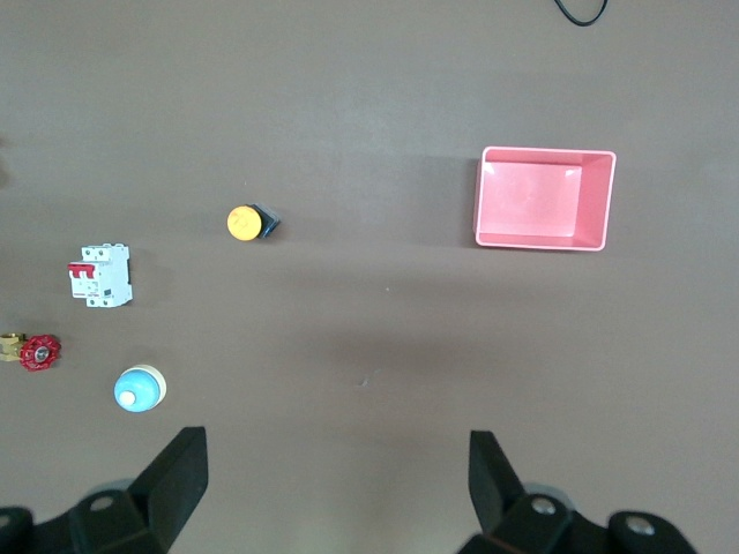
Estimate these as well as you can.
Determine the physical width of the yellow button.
3.8 cm
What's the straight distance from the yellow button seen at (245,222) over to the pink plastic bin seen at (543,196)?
36.5 cm
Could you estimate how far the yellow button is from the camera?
50.6 cm
